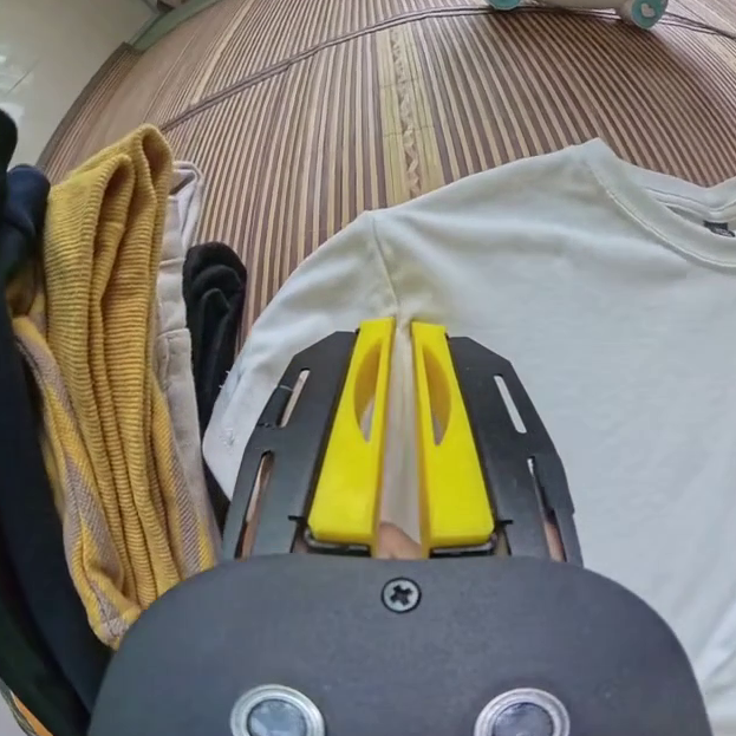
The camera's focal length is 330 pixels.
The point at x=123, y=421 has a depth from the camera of 135 millimeters.
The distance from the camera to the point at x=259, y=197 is 300 millimeters.
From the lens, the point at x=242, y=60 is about 411 millimeters away.
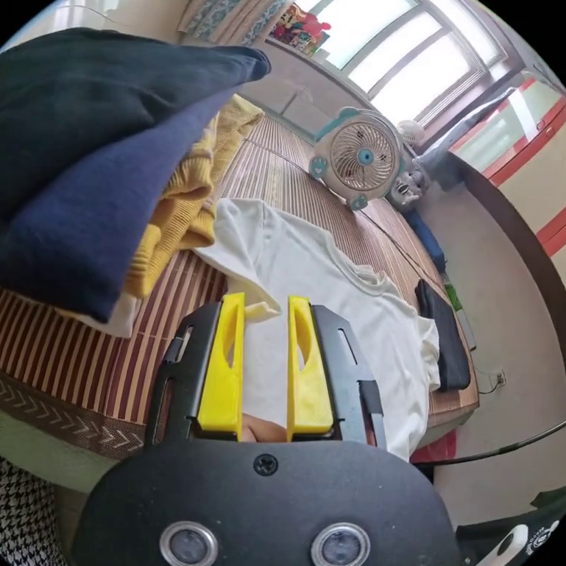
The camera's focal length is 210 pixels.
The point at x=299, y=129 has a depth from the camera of 1409 millimeters.
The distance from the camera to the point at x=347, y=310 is 414 millimeters.
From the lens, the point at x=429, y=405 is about 444 millimeters away.
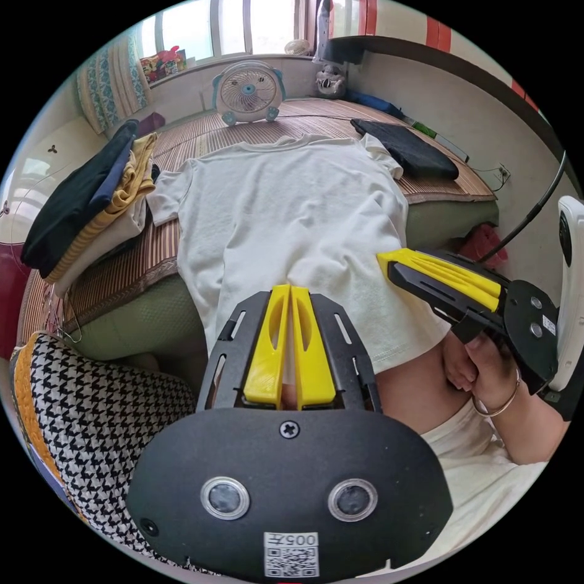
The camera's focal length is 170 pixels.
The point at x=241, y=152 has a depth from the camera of 456 millimeters.
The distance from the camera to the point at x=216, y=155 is 448 millimeters.
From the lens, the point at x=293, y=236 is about 324 millimeters away.
